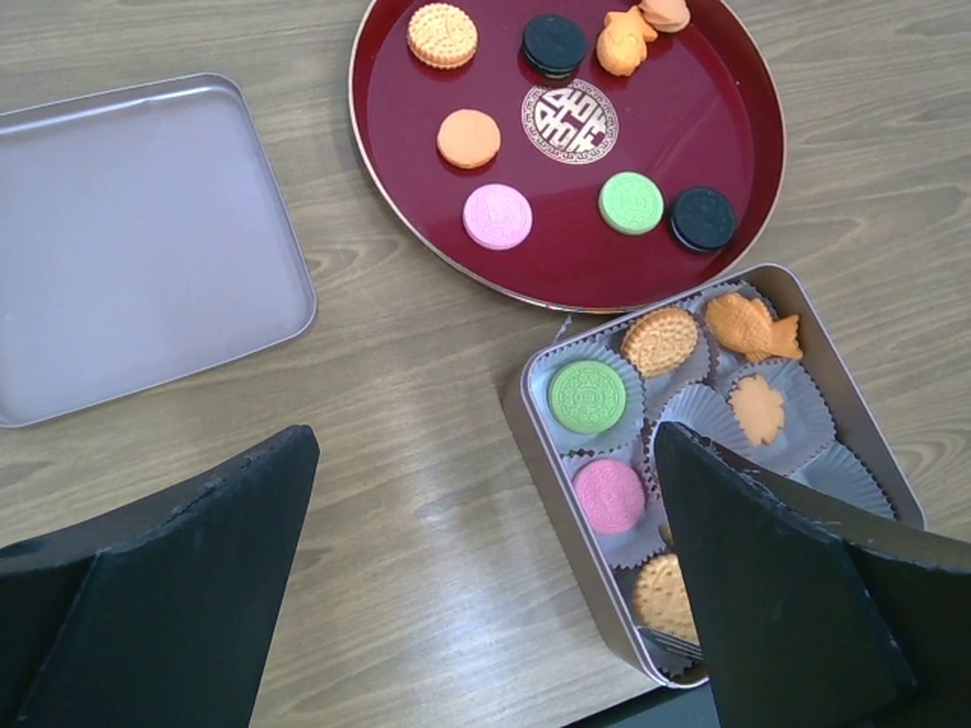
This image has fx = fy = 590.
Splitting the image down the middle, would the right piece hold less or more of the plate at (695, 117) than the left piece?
more

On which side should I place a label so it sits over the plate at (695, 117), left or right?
right

